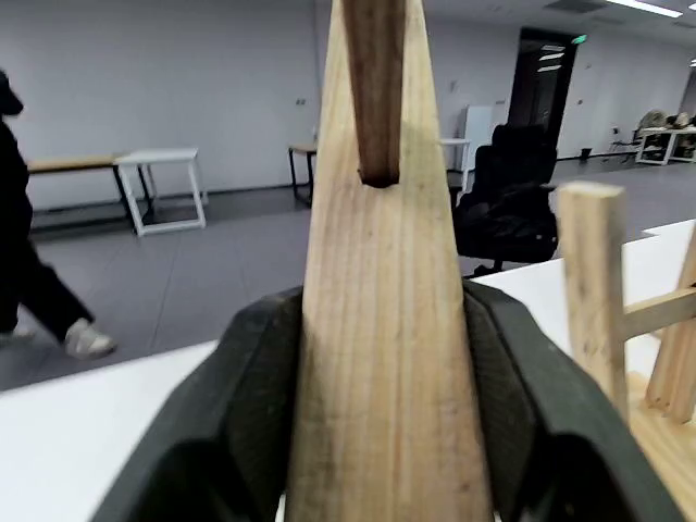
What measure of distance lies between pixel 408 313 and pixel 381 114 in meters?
0.047

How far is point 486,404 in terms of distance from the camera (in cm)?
6.6

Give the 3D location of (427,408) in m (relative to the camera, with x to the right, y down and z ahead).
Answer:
(0.014, 0.028, 0.070)

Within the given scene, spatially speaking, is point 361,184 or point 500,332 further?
point 361,184

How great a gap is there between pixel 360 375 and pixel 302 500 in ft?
0.089

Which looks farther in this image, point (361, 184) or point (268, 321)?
point (361, 184)

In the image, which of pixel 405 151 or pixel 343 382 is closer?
pixel 343 382

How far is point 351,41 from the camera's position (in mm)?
65

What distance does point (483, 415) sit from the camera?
0.224ft

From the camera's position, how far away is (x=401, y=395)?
7.2cm

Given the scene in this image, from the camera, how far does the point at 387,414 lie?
0.071 meters

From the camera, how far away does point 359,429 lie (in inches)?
2.78

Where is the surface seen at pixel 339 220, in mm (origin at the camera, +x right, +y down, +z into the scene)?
(-6, -17, 93)

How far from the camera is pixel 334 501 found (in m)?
0.067

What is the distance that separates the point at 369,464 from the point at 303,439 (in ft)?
0.048

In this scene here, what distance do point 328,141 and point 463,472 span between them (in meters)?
0.099

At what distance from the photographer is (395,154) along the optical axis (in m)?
0.088

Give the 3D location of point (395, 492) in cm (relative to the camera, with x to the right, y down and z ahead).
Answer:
(0.7, 4.3, 6.7)

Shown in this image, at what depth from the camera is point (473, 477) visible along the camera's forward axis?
6.6 cm

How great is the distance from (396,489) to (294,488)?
0.069 ft

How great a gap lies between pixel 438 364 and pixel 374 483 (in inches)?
1.09
